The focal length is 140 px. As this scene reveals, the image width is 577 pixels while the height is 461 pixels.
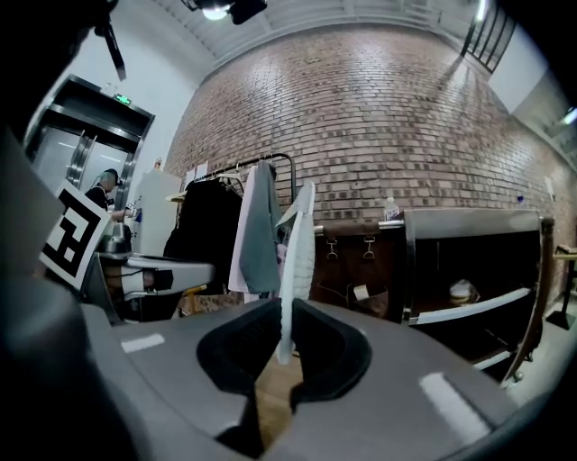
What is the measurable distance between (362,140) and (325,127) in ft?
0.98

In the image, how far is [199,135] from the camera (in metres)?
1.45

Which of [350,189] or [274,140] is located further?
[274,140]

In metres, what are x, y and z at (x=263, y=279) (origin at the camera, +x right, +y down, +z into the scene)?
(-0.084, 0.159, 0.418)

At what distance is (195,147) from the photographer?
1.44 meters

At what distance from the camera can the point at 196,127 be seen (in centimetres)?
152.9

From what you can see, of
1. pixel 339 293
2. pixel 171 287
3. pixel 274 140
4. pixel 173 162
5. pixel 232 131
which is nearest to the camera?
pixel 171 287

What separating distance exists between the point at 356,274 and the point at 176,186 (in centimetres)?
203.9

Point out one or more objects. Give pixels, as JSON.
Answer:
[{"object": "slipper", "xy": [297, 252]}, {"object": "cart", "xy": [468, 225]}]

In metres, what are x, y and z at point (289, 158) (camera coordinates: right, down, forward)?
(-0.001, -0.400, 0.704)

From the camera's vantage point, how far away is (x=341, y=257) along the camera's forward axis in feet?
1.25

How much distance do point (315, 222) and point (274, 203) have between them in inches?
12.19

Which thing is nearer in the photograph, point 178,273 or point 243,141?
point 178,273

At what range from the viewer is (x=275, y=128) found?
3.338 feet

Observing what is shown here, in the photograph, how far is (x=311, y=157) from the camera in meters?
0.89

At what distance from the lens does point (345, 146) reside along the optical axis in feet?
2.65

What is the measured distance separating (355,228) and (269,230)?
0.27 m

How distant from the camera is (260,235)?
440 millimetres
